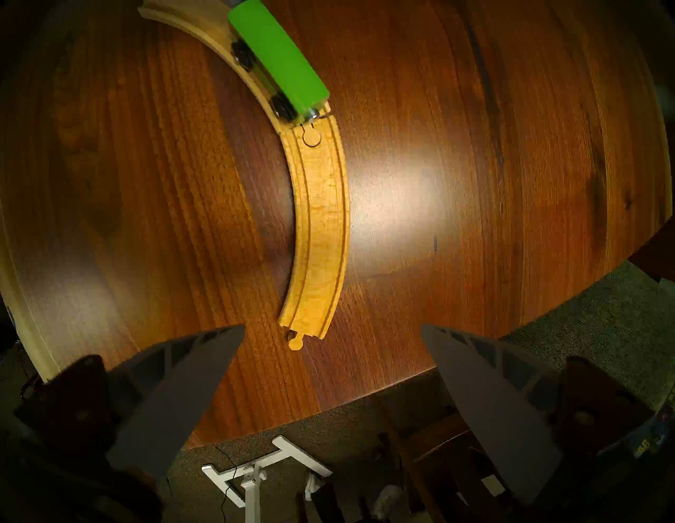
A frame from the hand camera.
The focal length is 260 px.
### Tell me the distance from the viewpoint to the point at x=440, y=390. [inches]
about 51.5 inches

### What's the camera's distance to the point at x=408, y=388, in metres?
about 1.257 metres

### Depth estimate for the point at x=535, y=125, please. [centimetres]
about 21.4 centimetres

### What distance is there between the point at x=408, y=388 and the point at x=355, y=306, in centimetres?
about 126.2 centimetres

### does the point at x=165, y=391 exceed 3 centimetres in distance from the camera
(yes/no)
yes

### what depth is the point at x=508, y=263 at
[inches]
about 9.7 inches

